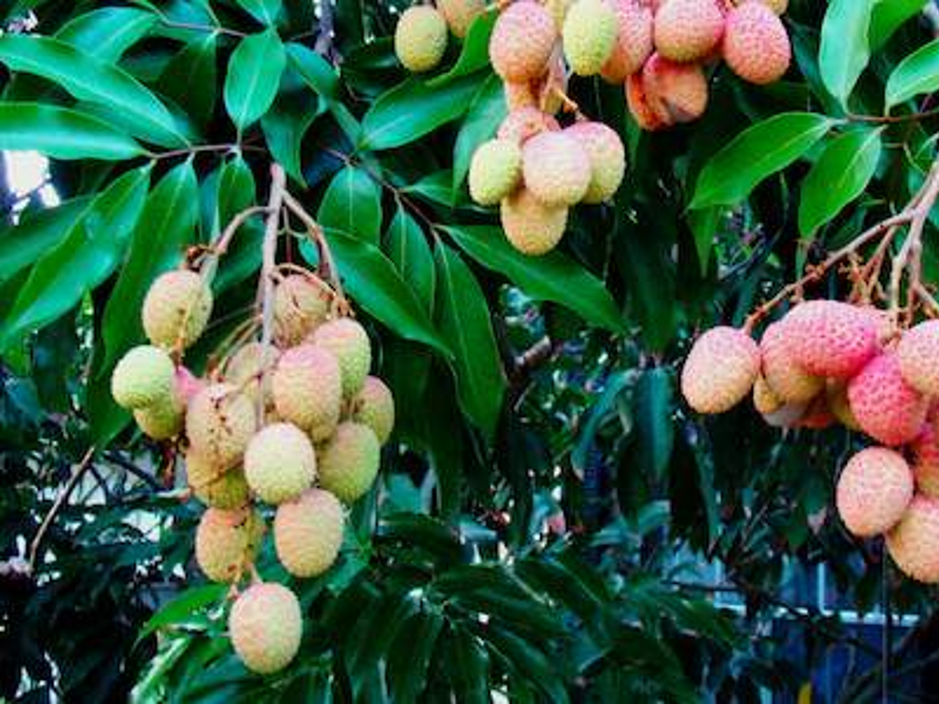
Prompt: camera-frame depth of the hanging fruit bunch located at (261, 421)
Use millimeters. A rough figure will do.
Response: about 793mm

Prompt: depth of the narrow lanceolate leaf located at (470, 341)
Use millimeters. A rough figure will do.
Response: about 949mm

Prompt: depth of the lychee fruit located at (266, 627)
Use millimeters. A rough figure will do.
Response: about 804mm

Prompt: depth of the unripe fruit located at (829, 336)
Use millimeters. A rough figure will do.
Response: about 757mm

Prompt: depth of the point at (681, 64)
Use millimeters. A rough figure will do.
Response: about 855mm

